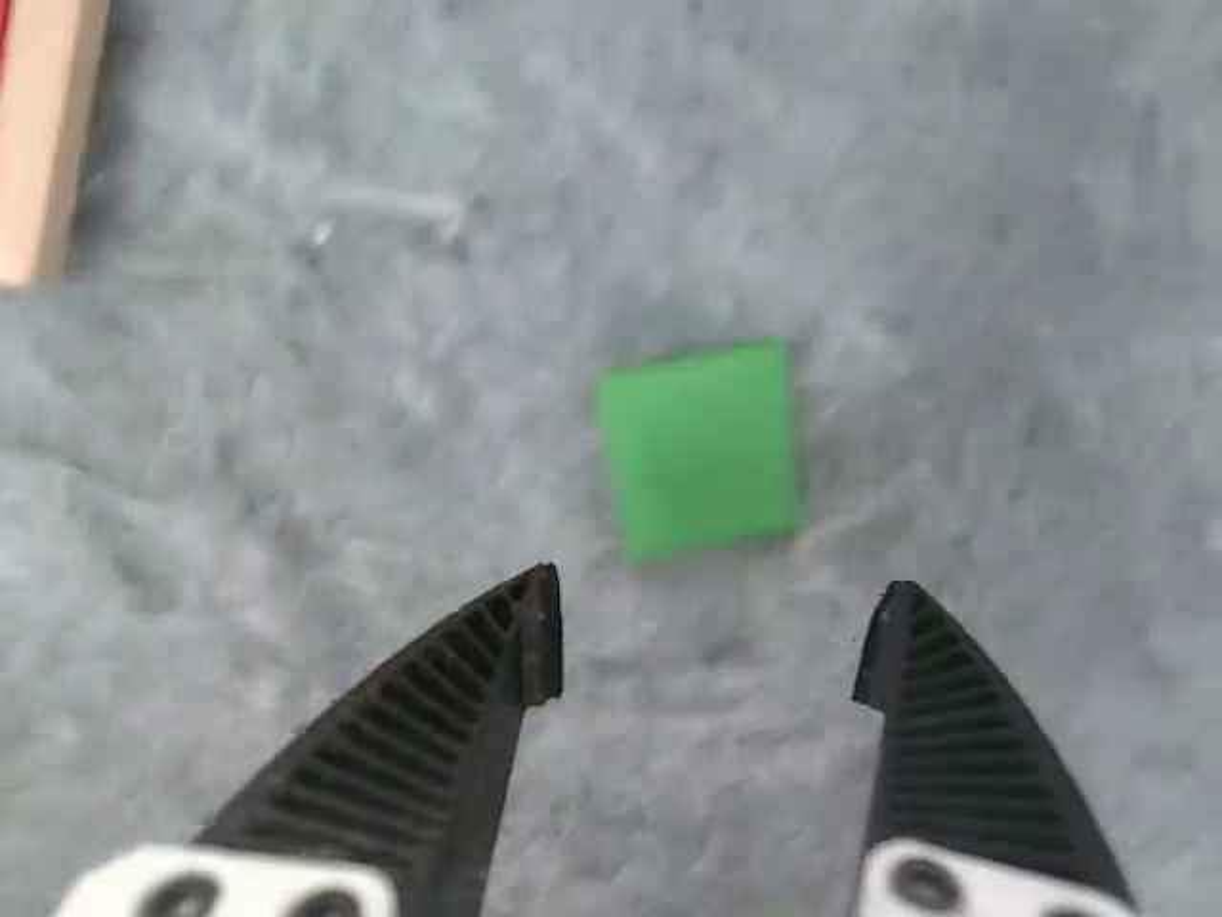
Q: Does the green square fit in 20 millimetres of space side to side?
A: no
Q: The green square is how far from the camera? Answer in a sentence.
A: From where the picture was taken, the green square is about 165 millimetres away.
